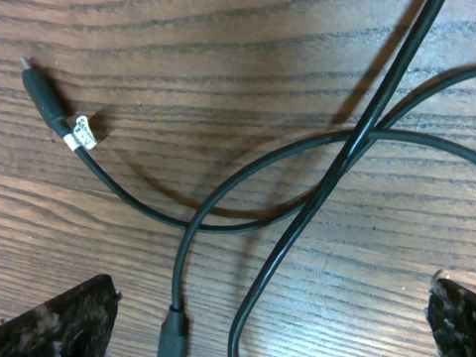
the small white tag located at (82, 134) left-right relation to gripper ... left
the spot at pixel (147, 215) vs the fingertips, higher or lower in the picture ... higher
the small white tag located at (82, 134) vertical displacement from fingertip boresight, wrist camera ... up: 3.3 cm
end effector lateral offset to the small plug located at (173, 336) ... left: 4.9 cm
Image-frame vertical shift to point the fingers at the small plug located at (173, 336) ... down
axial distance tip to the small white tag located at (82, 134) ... 5.0 cm
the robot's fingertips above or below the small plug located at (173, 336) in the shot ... above
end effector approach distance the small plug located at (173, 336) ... 3.6 cm
